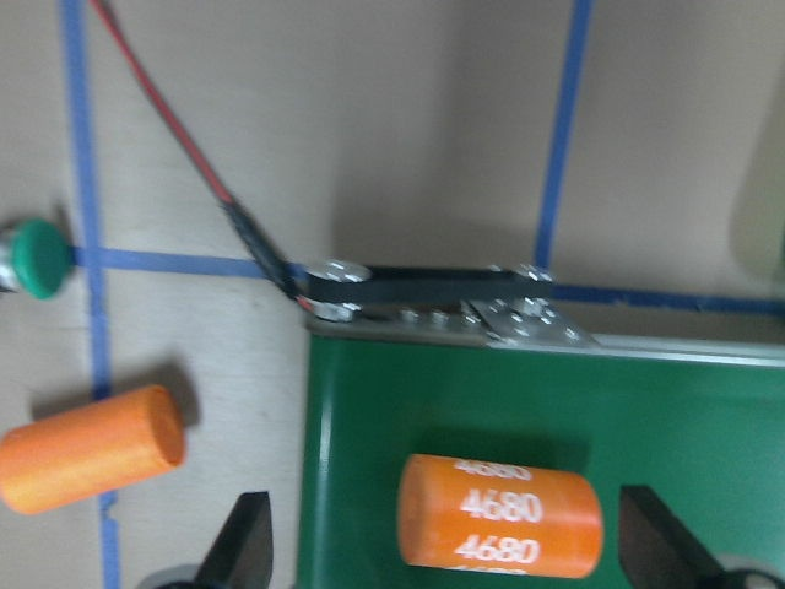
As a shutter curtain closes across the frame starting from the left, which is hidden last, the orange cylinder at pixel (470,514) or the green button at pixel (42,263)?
the orange cylinder
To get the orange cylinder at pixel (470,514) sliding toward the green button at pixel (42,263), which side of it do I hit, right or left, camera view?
right
